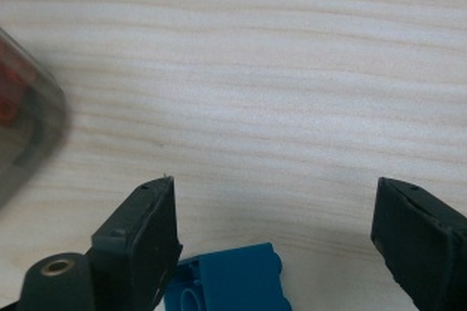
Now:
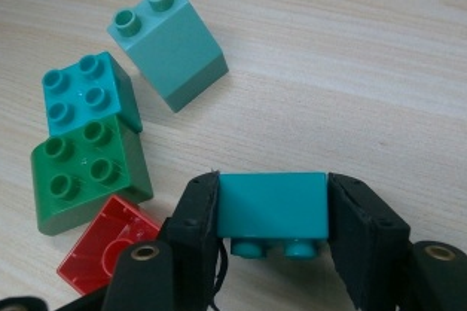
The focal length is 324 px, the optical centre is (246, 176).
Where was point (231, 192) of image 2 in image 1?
moved
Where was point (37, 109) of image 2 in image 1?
out of view
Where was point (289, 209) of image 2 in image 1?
out of view
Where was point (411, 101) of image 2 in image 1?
out of view
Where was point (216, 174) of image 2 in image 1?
on the gripper
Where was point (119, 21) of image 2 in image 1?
out of view
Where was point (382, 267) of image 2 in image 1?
on the gripper
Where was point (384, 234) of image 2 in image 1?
on the gripper
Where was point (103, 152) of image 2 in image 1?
out of view
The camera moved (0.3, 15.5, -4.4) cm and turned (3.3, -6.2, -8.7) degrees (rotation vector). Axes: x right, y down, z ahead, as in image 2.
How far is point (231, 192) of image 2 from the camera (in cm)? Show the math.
In image 1: it moved, so can't triangulate
Estimated depth ≈ 9.1 cm
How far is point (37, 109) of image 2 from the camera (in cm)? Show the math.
In image 1: out of view, so can't triangulate
Estimated depth ≈ 15.8 cm
